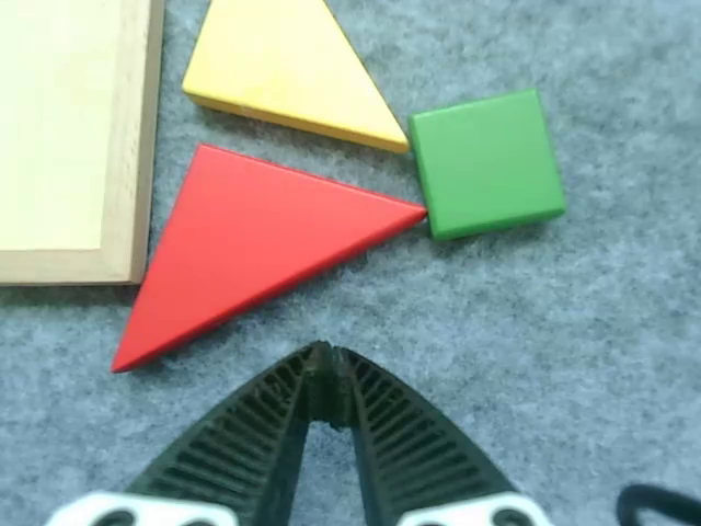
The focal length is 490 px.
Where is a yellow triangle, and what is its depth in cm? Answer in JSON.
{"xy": [274, 60], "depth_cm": 13.7}
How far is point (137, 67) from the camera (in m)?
0.142
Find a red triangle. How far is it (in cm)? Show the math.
Location: (254, 227)
Edge pixels: (197, 150), (272, 296)
Size in pixels = √((272 − 197)² + (296 − 150)²) = 164 px
Real size ≈ 4.6 cm
Distance from the camera = focal length × real size ÷ size in pixels = 490 × 4.6 ÷ 164 = 13.7 cm
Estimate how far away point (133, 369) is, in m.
0.137
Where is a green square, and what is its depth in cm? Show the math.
Location: (487, 170)
Edge pixels: (421, 179), (551, 151)
Size in pixels = √((551 − 421)² + (179 − 151)²) = 133 px
Real size ≈ 3.4 cm
Distance from the camera = focal length × real size ÷ size in pixels = 490 × 3.4 ÷ 133 = 12.5 cm
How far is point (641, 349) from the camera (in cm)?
12.9
